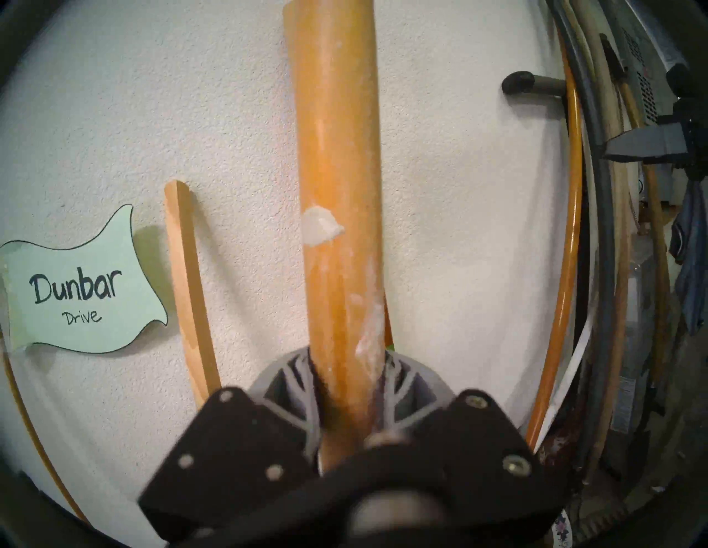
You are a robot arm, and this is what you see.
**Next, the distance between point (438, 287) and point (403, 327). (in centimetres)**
9.1 centimetres

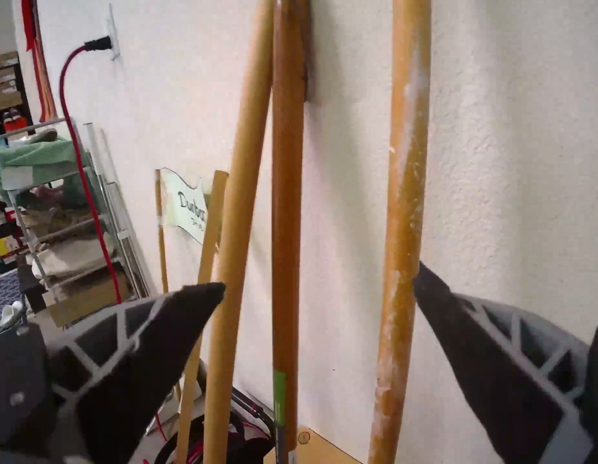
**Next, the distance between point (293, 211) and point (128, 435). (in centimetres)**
26.1 centimetres

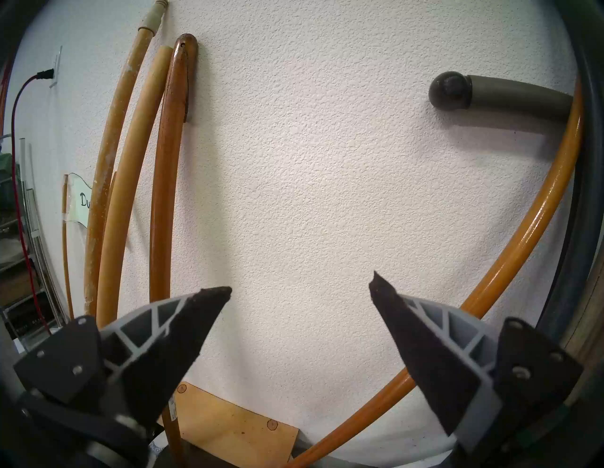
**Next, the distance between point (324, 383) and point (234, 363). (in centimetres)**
20.5 centimetres

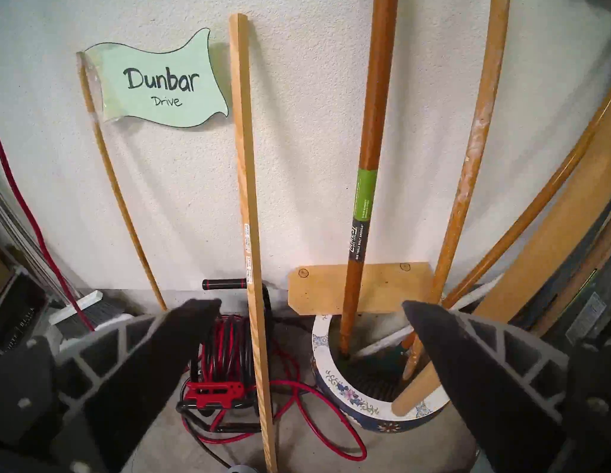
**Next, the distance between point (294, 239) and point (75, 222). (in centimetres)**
57.1 centimetres

